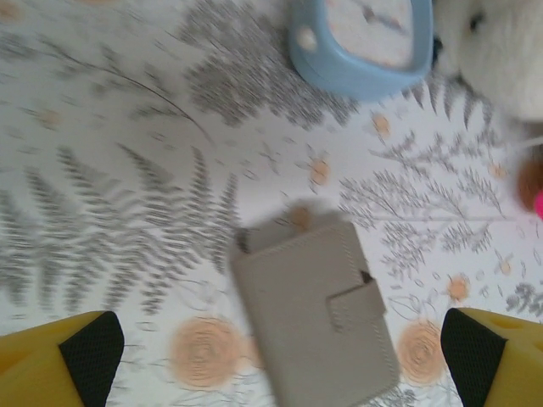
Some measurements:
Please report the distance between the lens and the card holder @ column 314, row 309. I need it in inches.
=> 7.6 in.
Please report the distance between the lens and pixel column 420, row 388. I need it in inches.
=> 8.7 in.
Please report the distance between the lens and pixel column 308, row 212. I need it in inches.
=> 8.6 in.
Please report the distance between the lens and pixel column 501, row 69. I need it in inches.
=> 8.1 in.
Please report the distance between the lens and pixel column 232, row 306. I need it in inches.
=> 7.7 in.
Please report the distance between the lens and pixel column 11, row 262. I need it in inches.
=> 6.7 in.
